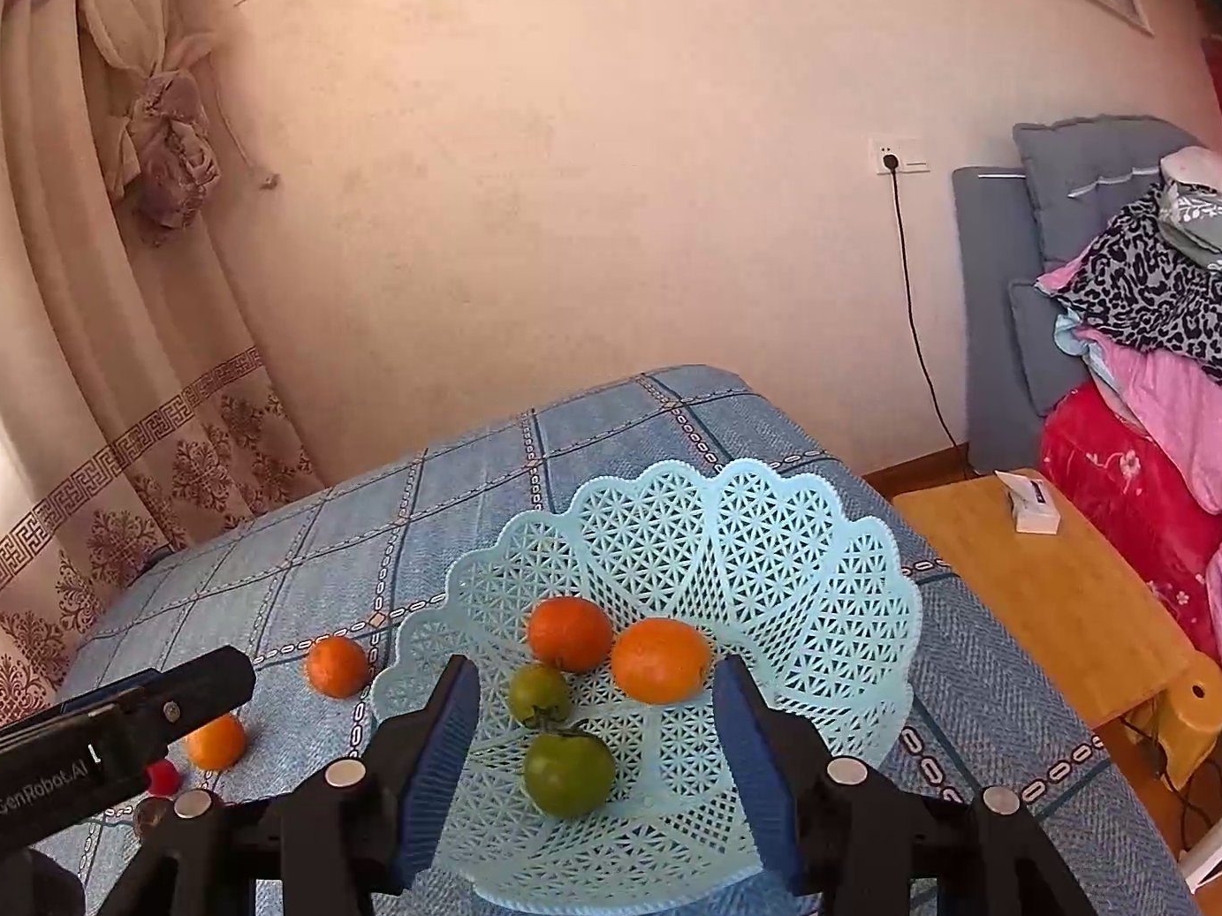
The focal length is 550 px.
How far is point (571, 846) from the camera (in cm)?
17.1
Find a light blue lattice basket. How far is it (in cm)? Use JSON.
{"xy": [756, 556], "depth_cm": 24.9}
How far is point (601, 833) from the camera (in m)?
0.18
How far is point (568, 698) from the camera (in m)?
0.23
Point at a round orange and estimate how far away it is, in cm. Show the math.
Pixel: (658, 656)
Endpoints: (661, 618), (661, 704)
Span in the image = 704 - 618 = 86 px
Physical span ≈ 3.5 cm
Depth = focal length · physical span / span in the image = 550 · 3.5 / 86 = 22.4 cm
